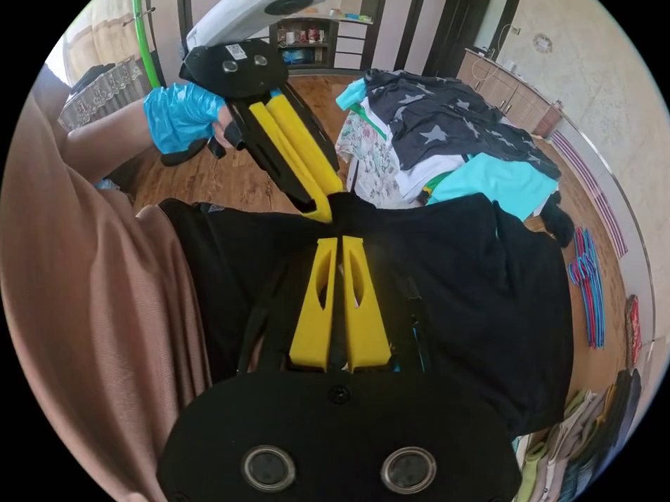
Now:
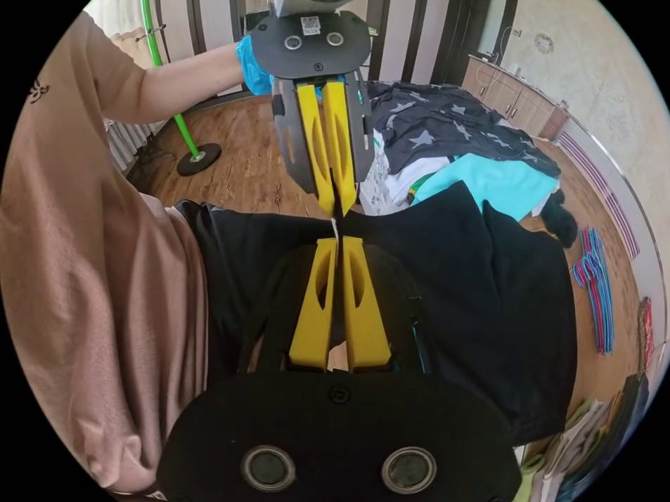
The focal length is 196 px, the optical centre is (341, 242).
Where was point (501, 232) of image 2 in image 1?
[510, 233]
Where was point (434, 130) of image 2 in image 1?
[445, 126]
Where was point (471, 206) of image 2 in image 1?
[486, 207]
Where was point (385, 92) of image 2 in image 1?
[391, 82]
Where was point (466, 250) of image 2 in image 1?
[483, 252]
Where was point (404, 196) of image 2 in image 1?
[417, 193]
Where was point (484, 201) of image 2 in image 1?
[495, 202]
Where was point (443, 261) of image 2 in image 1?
[463, 264]
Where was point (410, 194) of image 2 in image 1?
[425, 192]
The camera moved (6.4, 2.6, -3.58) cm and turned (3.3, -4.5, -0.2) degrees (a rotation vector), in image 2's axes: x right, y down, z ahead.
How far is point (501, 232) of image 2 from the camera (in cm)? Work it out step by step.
Match in image 1: (510, 233)
Lens distortion: too large to triangulate
Estimated depth ≈ 39.0 cm
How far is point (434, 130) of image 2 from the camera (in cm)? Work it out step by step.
Match in image 1: (445, 126)
Lens distortion: too large to triangulate
Estimated depth ≈ 50.0 cm
